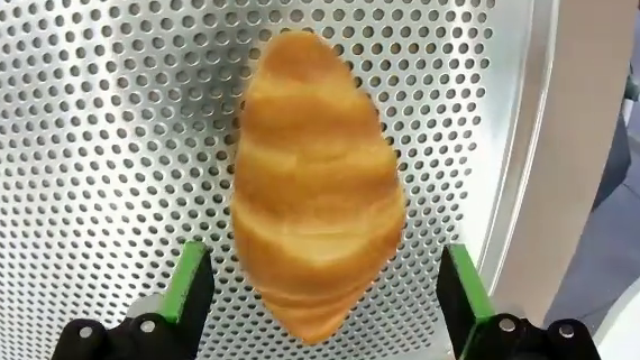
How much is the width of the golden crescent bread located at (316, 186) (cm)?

6.4 cm.

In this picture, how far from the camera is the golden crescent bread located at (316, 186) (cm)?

13.1 cm.

